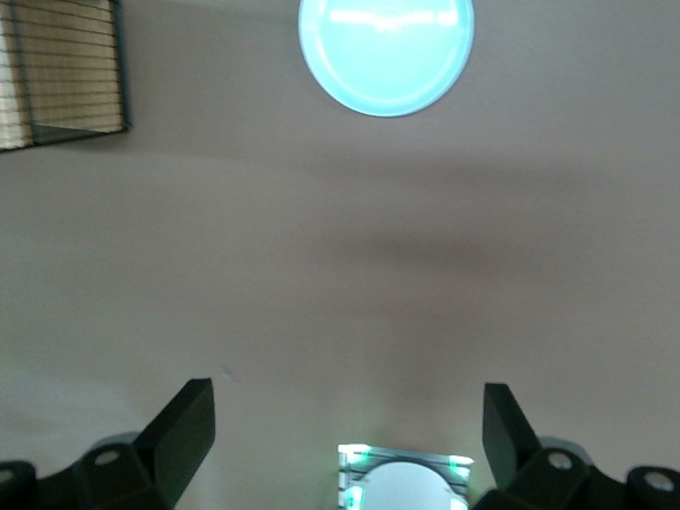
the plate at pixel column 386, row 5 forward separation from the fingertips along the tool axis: 364 mm
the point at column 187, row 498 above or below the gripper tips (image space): below
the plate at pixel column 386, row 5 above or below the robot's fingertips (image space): above
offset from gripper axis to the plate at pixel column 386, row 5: right by 18 mm; up by 259 mm
